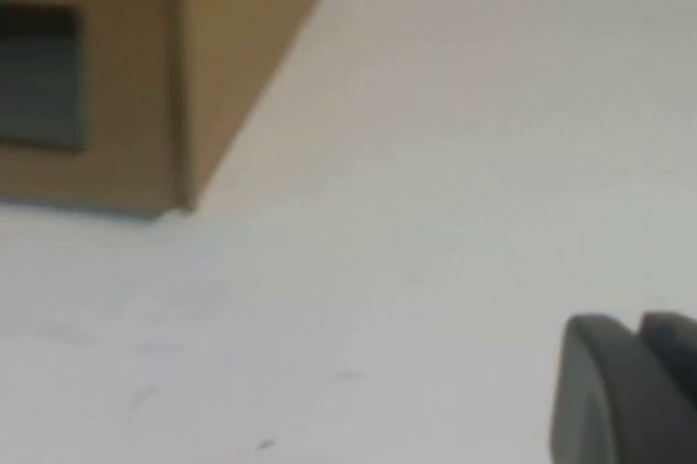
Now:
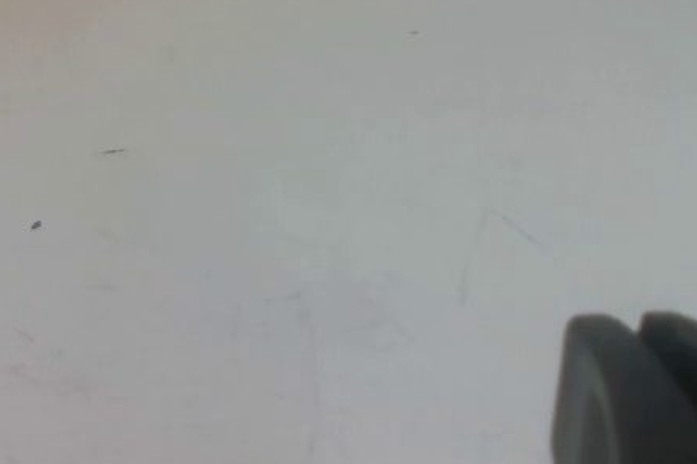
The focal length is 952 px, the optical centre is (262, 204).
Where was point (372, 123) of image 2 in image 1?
hidden
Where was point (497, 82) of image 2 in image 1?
out of view
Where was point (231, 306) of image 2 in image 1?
out of view
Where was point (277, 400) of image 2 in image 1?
out of view
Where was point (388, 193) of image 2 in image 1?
out of view
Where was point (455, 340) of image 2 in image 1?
out of view
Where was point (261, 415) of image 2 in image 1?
out of view
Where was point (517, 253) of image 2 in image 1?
out of view
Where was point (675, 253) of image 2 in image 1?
out of view
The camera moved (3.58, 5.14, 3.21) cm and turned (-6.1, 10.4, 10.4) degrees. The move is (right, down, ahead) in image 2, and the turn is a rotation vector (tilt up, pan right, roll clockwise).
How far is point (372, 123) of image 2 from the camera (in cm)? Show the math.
In image 1: hidden, so can't triangulate
Depth: about 37.2 cm
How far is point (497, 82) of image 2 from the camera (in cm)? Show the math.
In image 1: out of view, so can't triangulate
Depth: about 38.7 cm
